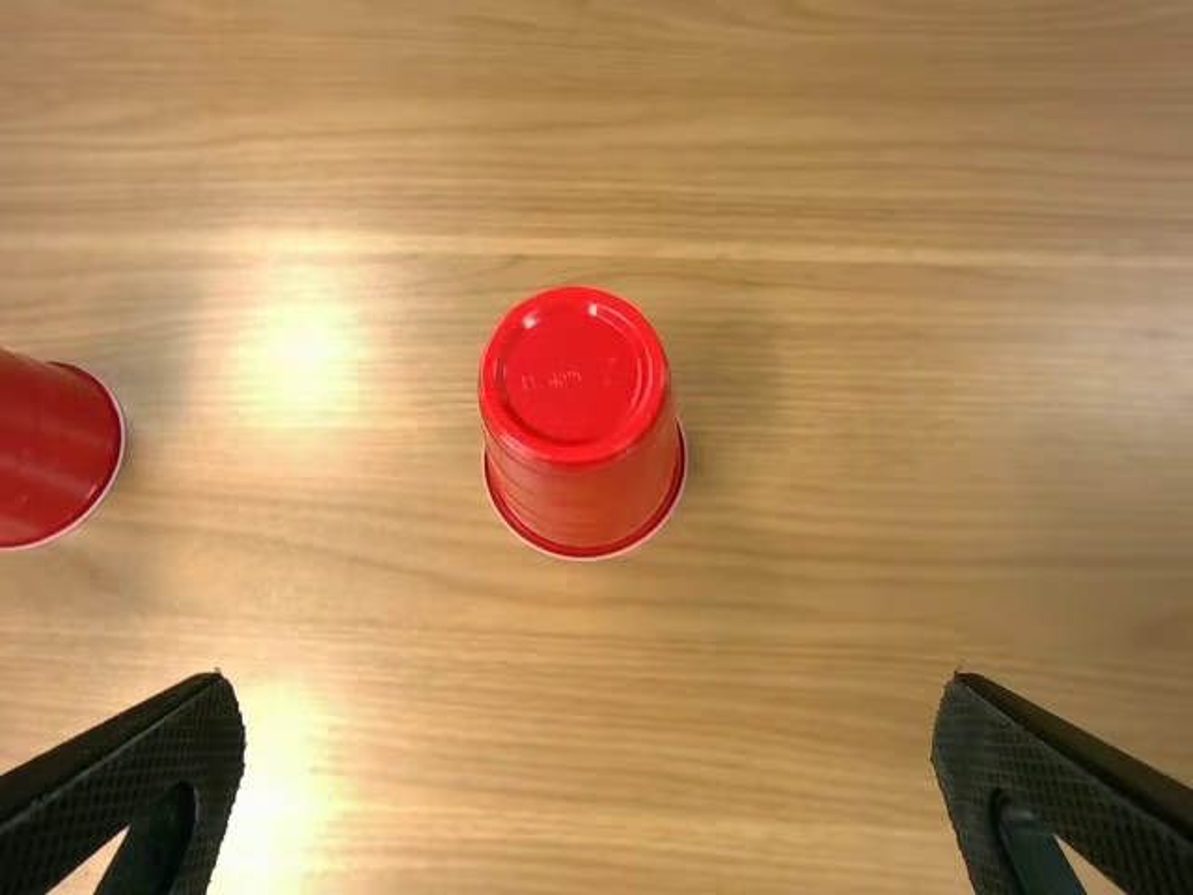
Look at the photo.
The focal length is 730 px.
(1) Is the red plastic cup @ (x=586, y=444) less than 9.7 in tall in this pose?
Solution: yes
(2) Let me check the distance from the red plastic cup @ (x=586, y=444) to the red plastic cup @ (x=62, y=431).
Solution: 10.1 in
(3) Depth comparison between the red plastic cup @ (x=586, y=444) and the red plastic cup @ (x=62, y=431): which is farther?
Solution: the red plastic cup @ (x=62, y=431)
